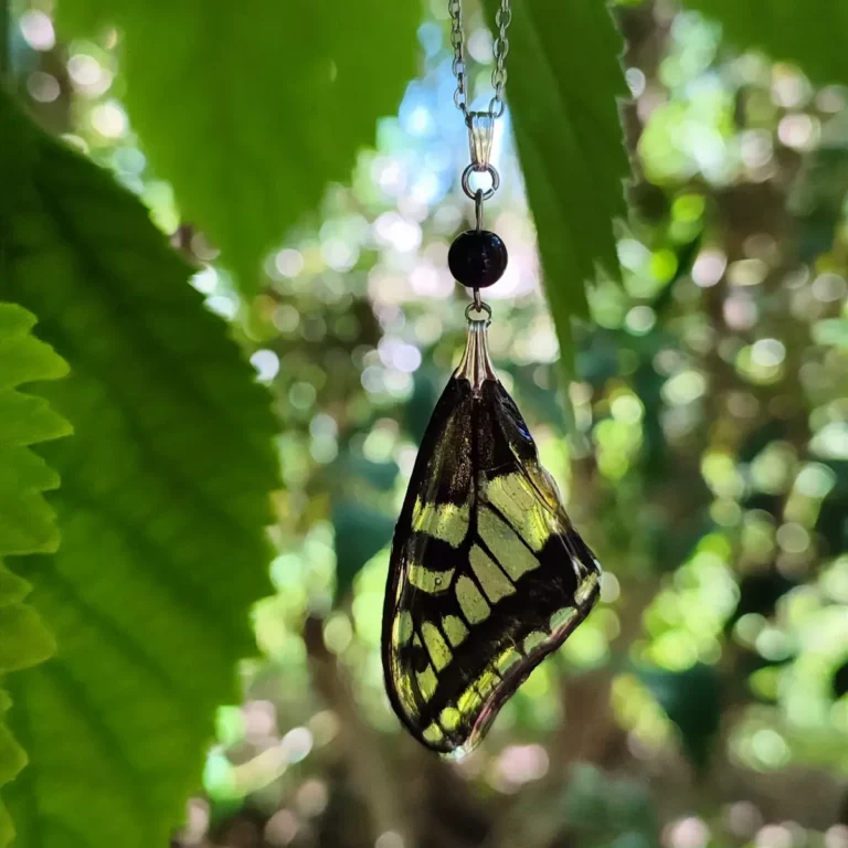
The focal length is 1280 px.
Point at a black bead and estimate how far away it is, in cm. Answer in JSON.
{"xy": [477, 258], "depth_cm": 13.8}
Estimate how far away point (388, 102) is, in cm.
15.8
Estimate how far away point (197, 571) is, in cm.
12.1
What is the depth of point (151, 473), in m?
0.120
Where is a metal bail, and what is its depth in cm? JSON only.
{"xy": [476, 356], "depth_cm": 13.4}
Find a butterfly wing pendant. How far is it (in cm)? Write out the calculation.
Position in the image: (478, 565)
Endpoints: (455, 754), (485, 324)
Size in pixels = sqrt((485 - 455)^2 + (754 - 324)^2) = 431 px
Physical size: about 4.4 cm
Depth = focal length * physical size / size in pixels = 1280 * 4.4 / 431 = 13.1 cm
